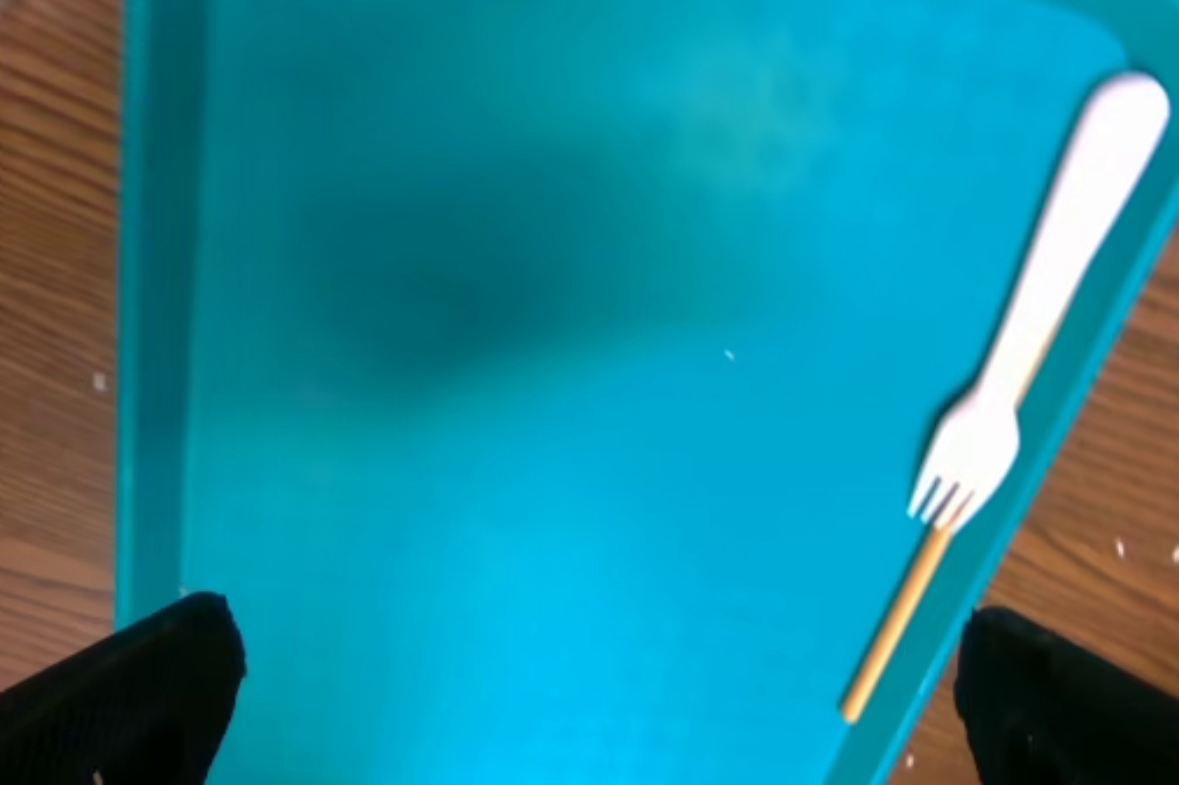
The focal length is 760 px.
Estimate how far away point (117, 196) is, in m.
0.222
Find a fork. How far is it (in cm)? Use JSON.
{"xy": [1124, 117], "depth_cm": 22.1}
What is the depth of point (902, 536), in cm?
28.3
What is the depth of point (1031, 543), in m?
0.294
